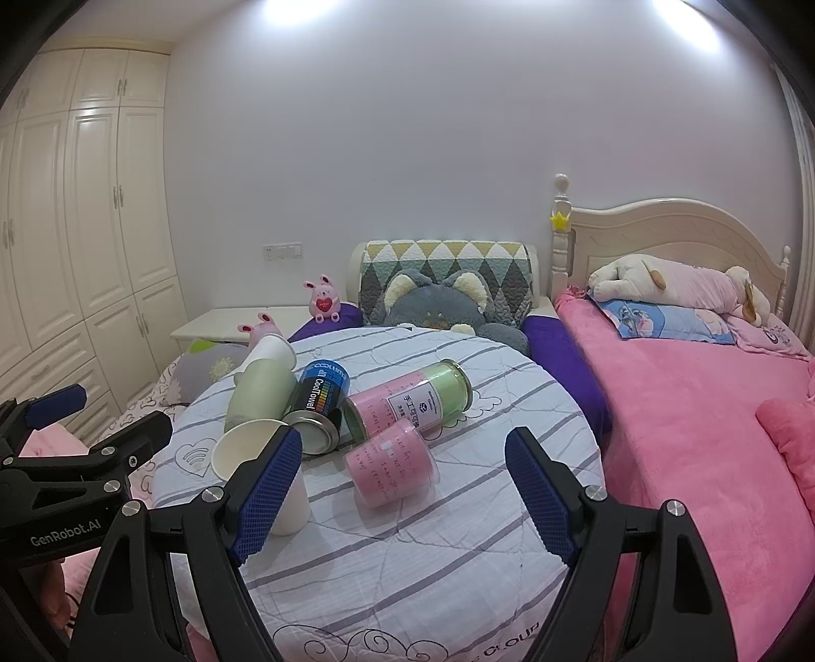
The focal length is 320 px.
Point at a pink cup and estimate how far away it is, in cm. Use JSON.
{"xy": [395, 463], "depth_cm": 24.0}
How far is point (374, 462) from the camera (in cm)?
24.0
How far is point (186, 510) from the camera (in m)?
0.062
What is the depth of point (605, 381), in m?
0.651
